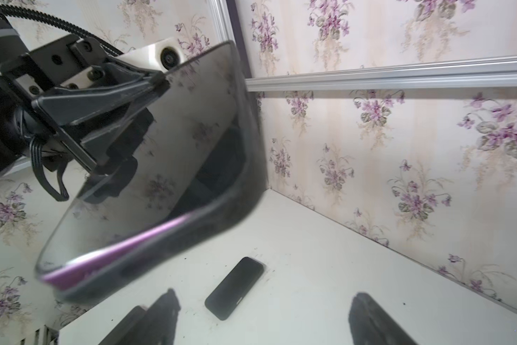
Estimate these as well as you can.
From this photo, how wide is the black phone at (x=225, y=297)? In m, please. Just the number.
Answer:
0.067
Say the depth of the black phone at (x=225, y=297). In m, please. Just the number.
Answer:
0.553
